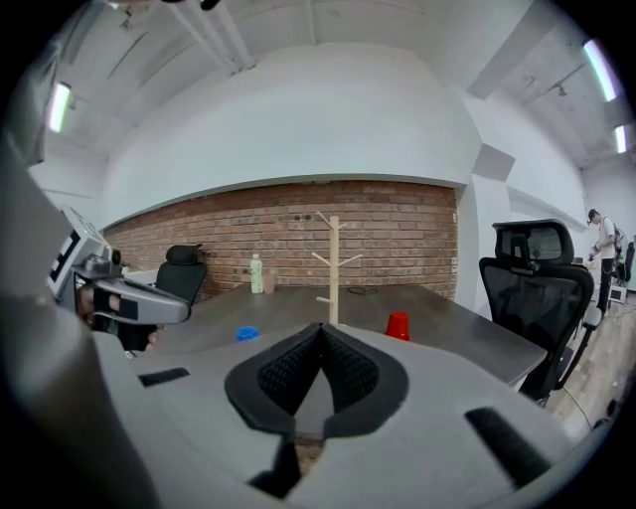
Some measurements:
[INFO] point (272, 260) depth estimate: 98.6 centimetres.
[INFO] further back: point (294, 272) or point (257, 281): Point (294, 272).
[INFO] Distance (point (294, 272), point (358, 213)): 56.7 centimetres.
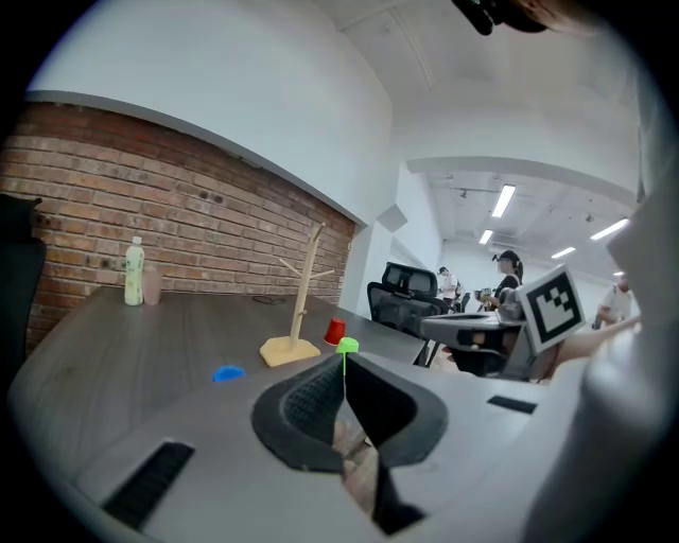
[INFO] point (288, 241) depth estimate: 95.5 centimetres.
[INFO] further back: point (288, 299) or point (271, 165): Point (288, 299).
[INFO] Distance (point (271, 165), point (288, 241)): 44.0 centimetres.
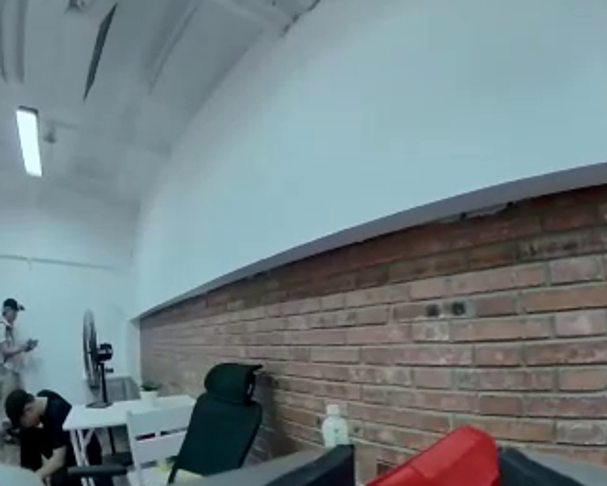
[INFO] point (454, 269) depth estimate: 63.4 centimetres.
[INFO] further back: point (403, 354) or point (277, 354): Point (277, 354).
[INFO] Distance (point (522, 292), point (277, 354)): 98.4 centimetres.
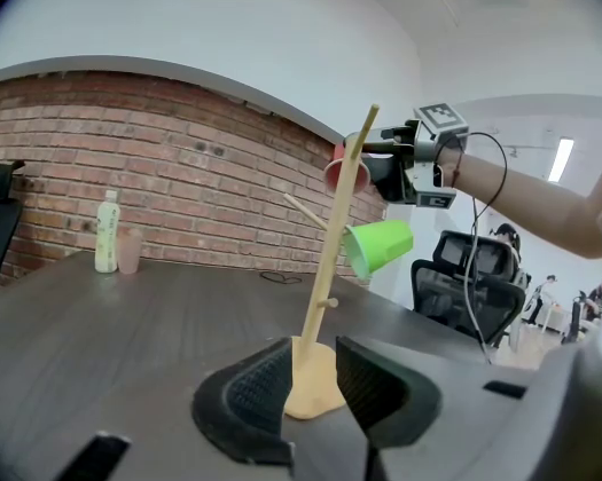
[INFO] point (409, 257) depth estimate: 102.8 centimetres.
[INFO] further back: point (342, 172) or point (256, 251): Point (256, 251).
[INFO] Distance (point (408, 253), point (256, 251)): 94.5 centimetres.
